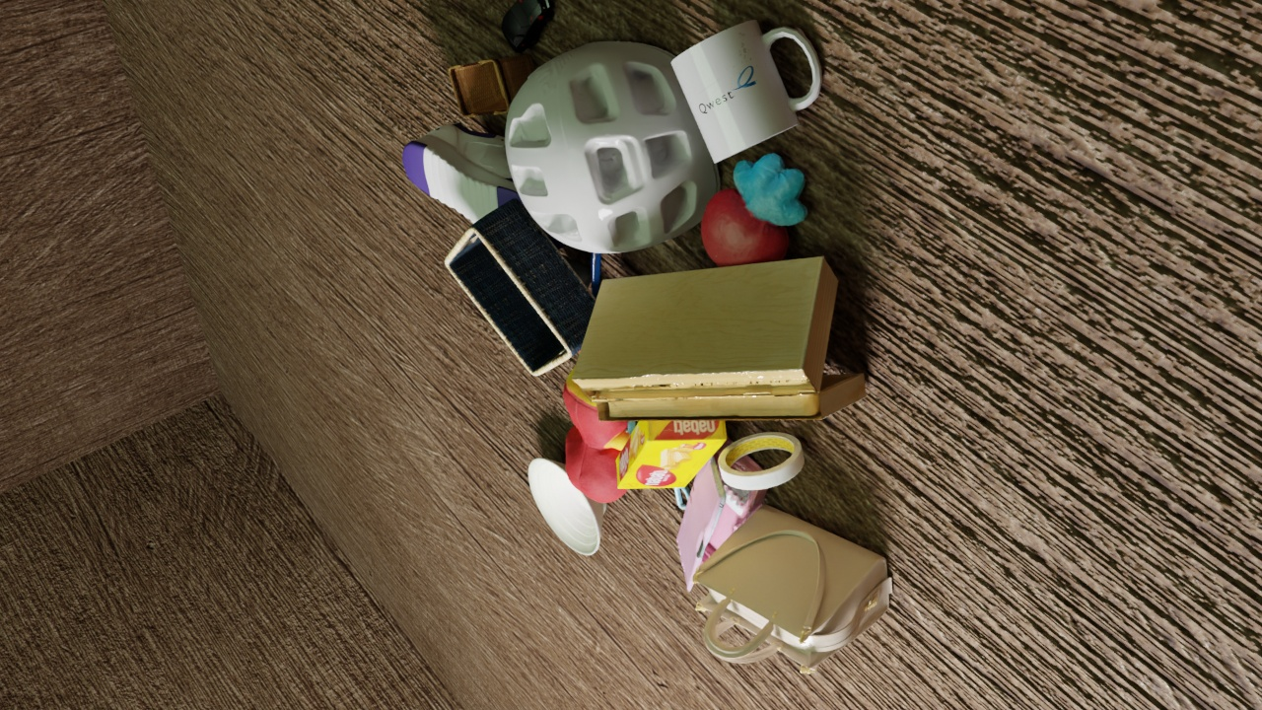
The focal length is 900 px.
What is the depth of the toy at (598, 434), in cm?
126.2
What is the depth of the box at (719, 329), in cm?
89.8
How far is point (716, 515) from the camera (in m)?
1.119
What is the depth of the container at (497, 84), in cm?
110.2
